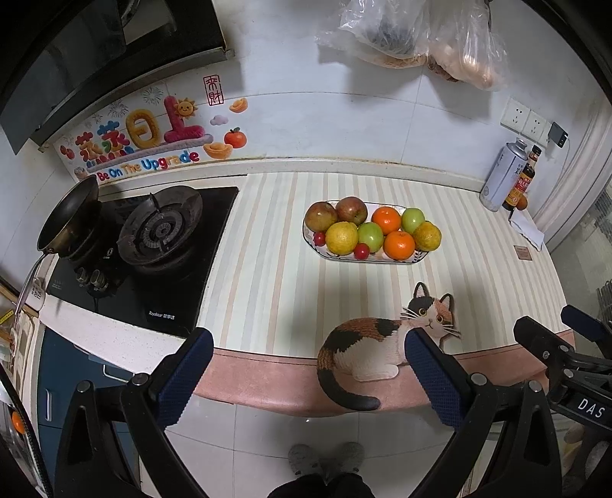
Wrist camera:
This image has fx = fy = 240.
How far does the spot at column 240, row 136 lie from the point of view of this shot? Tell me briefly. Somewhere near 53.9 centimeters.
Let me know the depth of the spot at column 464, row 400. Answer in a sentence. It's about 5.7 centimeters away.
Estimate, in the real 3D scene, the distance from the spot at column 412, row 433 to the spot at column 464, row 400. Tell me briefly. Roughly 123.7 centimeters.
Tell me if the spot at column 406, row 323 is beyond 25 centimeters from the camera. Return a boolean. true
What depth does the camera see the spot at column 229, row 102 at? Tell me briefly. Depth: 44.8 centimeters.
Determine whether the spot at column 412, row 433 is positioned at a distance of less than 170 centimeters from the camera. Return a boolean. true
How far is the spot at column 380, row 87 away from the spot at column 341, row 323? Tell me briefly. Approximately 50.9 centimeters.
